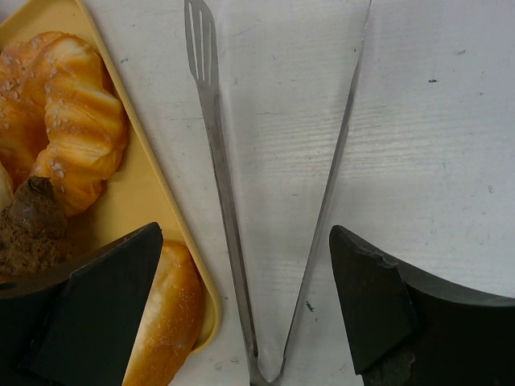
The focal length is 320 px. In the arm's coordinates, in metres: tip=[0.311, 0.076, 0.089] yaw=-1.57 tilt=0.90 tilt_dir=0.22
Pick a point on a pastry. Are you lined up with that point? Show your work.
Pastry: pixel (172, 318)
Going straight down, the gripper lands at: (278, 219)
Error right in the picture ≈ -0.059 m
Error up in the picture ≈ -0.061 m
Picture right, in the arm's axes = (cos(yaw), sin(yaw)) = (cos(-1.57), sin(-1.57)) = (0.001, -1.000)
Picture up, in the arm's axes = (-sin(yaw), cos(yaw)) = (1.000, 0.001)
Move = error right × picture right + error up × picture up = -0.059 × (0.001, -1.000) + (-0.061) × (1.000, 0.001) = (-0.061, 0.059) m
New position = tip + move = (0.311, 0.076) + (-0.061, 0.059) = (0.250, 0.135) m
Distance to move = √((-0.061)² + 0.059²) = 0.085 m
Lined up (within 0.02 m)? 0.085 ≥ 0.02, so no
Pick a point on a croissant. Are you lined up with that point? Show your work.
Croissant: pixel (63, 120)
Going straight down, the gripper lands at: (278, 219)
Error right in the picture ≈ -0.138 m
Error up in the picture ≈ 0.068 m
Picture right, in the arm's axes = (cos(yaw), sin(yaw)) = (cos(-1.57), sin(-1.57)) = (0.001, -1.000)
Picture up, in the arm's axes = (-sin(yaw), cos(yaw)) = (1.000, 0.001)
Move = error right × picture right + error up × picture up = -0.138 × (0.001, -1.000) + 0.068 × (1.000, 0.001) = (0.068, 0.138) m
New position = tip + move = (0.311, 0.076) + (0.068, 0.138) = (0.379, 0.214) m
Distance to move = √(0.068² + 0.138²) = 0.154 m
Lined up (within 0.02 m)? 0.154 ≥ 0.02, so no
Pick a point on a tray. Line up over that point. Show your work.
Tray: pixel (121, 211)
Going straight down, the gripper lands at: (278, 219)
Error right in the picture ≈ -0.128 m
Error up in the picture ≈ 0.004 m
Picture right, in the arm's axes = (cos(yaw), sin(yaw)) = (cos(-1.57), sin(-1.57)) = (0.001, -1.000)
Picture up, in the arm's axes = (-sin(yaw), cos(yaw)) = (1.000, 0.001)
Move = error right × picture right + error up × picture up = -0.128 × (0.001, -1.000) + 0.004 × (1.000, 0.001) = (0.004, 0.128) m
New position = tip + move = (0.311, 0.076) + (0.004, 0.128) = (0.315, 0.204) m
Distance to move = √(0.004² + 0.128²) = 0.128 m
Lined up before moving (within 0.02 m)? 0.128 ≥ 0.02, so no
